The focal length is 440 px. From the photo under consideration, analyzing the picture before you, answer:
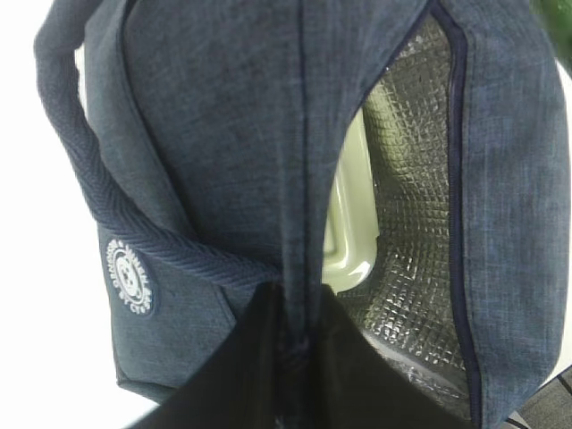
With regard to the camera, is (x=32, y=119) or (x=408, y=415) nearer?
(x=408, y=415)

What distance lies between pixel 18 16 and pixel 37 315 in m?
0.16

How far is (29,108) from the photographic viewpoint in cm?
23.3

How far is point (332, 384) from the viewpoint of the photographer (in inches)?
2.94

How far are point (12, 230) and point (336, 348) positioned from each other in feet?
0.69

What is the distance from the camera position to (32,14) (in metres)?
0.23

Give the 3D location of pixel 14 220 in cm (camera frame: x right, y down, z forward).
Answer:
(-14.2, 1.1, 23.2)

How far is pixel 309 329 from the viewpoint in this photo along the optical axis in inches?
3.64

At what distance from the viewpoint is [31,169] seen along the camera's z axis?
234 millimetres

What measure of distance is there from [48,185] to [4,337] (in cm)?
8.3

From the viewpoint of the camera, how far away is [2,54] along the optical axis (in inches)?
8.98

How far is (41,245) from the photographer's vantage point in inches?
9.26

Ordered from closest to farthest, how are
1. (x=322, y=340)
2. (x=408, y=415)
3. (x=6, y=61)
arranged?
(x=408, y=415), (x=322, y=340), (x=6, y=61)

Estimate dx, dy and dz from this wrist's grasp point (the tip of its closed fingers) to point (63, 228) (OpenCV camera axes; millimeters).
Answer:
(-122, -16, 118)

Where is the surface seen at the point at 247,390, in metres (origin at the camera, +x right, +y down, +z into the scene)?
(-0.006, 0.031, 0.072)

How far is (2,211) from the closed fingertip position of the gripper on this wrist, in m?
0.19

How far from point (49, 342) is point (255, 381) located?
0.21 meters

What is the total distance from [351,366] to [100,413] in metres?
0.23

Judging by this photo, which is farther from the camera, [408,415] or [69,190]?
[69,190]

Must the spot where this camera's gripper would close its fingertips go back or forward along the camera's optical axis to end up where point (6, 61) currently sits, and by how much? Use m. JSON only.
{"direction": "forward", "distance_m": 0.108}

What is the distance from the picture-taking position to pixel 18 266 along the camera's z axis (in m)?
0.23

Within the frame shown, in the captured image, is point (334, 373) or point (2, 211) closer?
point (334, 373)

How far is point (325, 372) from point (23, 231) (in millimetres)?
211

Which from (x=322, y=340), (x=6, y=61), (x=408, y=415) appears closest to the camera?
(x=408, y=415)

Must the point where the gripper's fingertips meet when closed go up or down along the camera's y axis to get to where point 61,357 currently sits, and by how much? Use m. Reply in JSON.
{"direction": "down", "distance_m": 0.054}

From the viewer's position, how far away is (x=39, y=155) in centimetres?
23.5

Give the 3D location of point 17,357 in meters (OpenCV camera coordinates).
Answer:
(-0.142, 0.083, 0.235)
